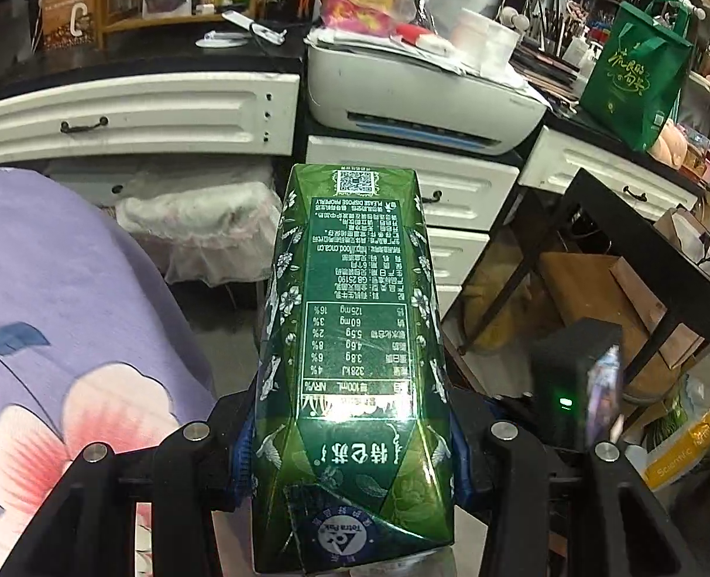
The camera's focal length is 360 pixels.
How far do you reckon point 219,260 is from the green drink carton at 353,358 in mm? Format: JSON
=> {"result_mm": 672}
